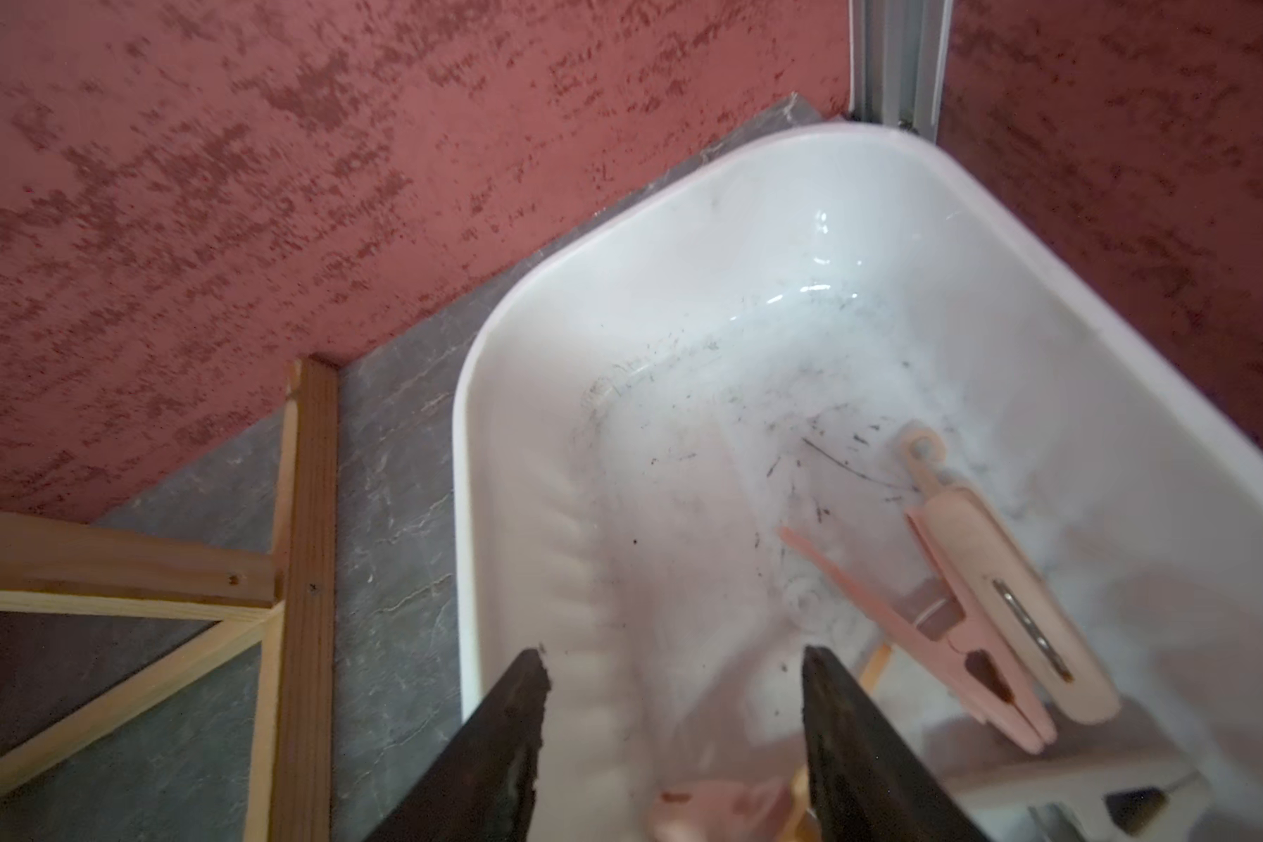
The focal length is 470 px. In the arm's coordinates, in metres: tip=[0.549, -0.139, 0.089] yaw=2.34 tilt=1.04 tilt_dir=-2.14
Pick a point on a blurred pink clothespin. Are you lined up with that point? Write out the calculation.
Blurred pink clothespin: at (708, 802)
Going straight down, the gripper lands at: (749, 694)
Gap right in the image ≈ -0.012 m
Gap up in the image ≈ -0.026 m
Image right, in the arm's axes = (cos(yaw), sin(yaw)) = (cos(2.34), sin(2.34)) = (-0.696, 0.718)
Image up, in the arm's axes = (-sin(yaw), cos(yaw)) = (-0.718, -0.696)
Move = gap right · image right + gap up · image up = -0.012 · (-0.696, 0.718) + (-0.026) · (-0.718, -0.696) = (0.027, 0.009) m
New position = tip + move = (0.549, -0.139) + (0.027, 0.009) = (0.576, -0.130) m
Distance to move = √(0.027² + 0.009²) = 0.028 m
Lined up (within 0.02 m)? 0.028 ≥ 0.02, so no
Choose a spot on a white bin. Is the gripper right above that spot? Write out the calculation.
White bin: at (469, 406)
Going straight down, the gripper lands at: (749, 694)
Gap right in the image ≈ -0.077 m
Gap up in the image ≈ 0.079 m
Image right, in the arm's axes = (cos(yaw), sin(yaw)) = (cos(2.34), sin(2.34)) = (-0.696, 0.718)
Image up, in the arm's axes = (-sin(yaw), cos(yaw)) = (-0.718, -0.696)
Move = gap right · image right + gap up · image up = -0.077 · (-0.696, 0.718) + 0.079 · (-0.718, -0.696) = (-0.003, -0.110) m
New position = tip + move = (0.549, -0.139) + (-0.003, -0.110) = (0.546, -0.249) m
Distance to move = √((-0.003)² + (-0.110)²) = 0.110 m
Lined up (within 0.02 m)? 0.110 ≥ 0.02, so no
